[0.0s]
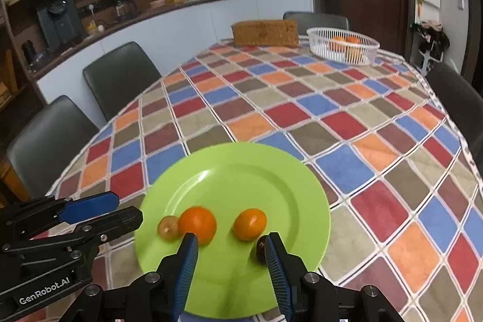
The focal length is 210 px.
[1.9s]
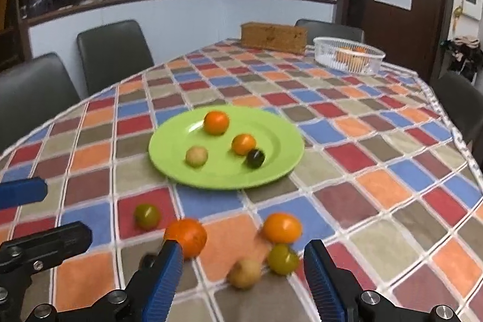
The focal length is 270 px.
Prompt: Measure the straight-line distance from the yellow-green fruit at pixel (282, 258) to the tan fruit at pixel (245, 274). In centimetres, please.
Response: 3.5 centimetres

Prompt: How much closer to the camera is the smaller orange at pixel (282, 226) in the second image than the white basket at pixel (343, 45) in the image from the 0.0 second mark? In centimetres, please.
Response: 21.0 centimetres

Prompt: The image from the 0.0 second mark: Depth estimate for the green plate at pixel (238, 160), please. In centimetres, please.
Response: 27.6 centimetres

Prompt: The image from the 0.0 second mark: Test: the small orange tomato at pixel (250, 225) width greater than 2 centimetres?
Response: Yes

